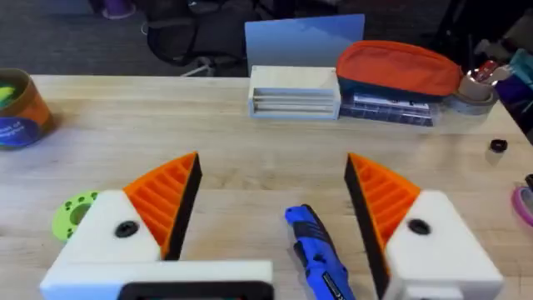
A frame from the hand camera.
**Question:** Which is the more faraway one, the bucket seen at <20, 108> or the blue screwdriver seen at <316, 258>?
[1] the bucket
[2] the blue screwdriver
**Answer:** [1] the bucket

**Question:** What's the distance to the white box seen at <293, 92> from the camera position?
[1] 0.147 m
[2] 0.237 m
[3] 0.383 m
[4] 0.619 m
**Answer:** [4] 0.619 m

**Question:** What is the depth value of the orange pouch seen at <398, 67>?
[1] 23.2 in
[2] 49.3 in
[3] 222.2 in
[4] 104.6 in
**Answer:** [1] 23.2 in

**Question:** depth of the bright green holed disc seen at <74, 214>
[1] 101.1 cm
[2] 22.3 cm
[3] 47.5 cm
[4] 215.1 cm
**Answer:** [3] 47.5 cm

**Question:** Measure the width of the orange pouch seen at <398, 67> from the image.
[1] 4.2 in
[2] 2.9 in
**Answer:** [1] 4.2 in

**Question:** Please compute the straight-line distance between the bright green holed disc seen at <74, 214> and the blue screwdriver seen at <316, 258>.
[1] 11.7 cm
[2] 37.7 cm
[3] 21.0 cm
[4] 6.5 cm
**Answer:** [2] 37.7 cm

